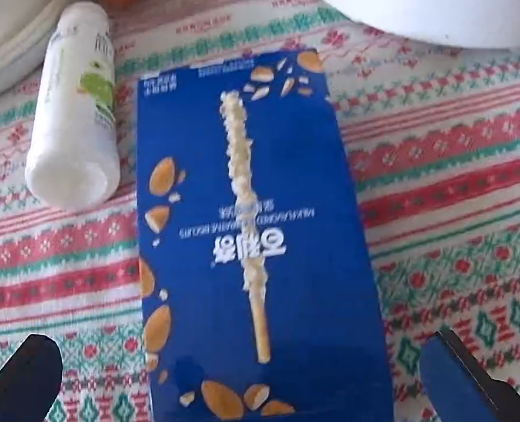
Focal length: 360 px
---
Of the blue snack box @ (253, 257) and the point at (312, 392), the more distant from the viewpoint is the blue snack box @ (253, 257).
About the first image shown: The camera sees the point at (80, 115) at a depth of 19 cm.
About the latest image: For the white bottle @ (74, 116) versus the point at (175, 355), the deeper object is the white bottle @ (74, 116).
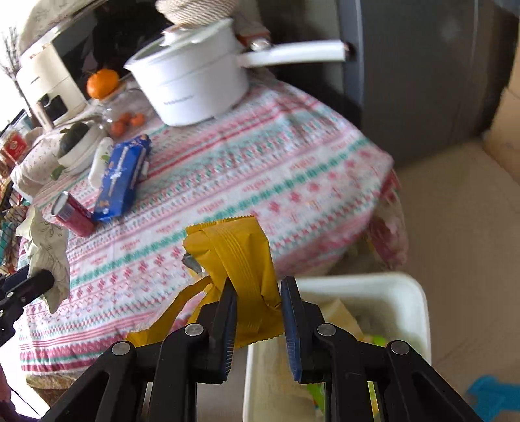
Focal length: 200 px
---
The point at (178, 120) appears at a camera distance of 40 cm.
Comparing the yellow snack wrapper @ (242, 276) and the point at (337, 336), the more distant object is the yellow snack wrapper @ (242, 276).
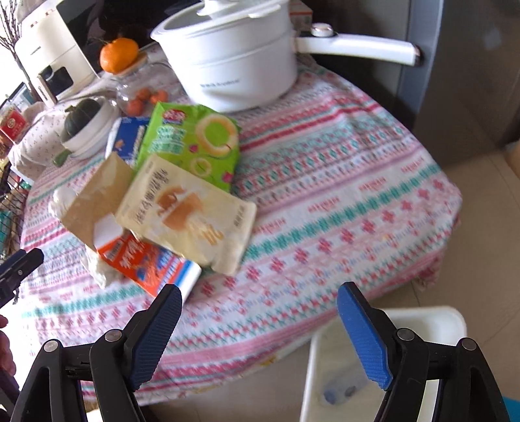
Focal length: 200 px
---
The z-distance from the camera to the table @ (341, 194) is 25 cm.
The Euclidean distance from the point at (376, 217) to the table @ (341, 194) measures 5 cm.
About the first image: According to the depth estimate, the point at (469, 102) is 19 cm from the camera.
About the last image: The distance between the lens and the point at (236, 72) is 27 cm.
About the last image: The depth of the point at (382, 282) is 20 cm.
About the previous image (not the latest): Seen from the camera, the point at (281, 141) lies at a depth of 33 cm.
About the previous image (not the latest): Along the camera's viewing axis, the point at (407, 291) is 24 cm out.
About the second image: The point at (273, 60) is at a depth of 34 cm.
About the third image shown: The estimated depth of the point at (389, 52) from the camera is 24 cm.
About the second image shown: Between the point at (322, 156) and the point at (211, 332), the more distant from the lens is the point at (322, 156).
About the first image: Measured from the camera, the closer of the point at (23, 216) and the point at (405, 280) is the point at (405, 280).
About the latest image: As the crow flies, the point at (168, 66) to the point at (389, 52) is 40 cm.
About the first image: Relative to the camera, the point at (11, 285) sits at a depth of 19 cm.
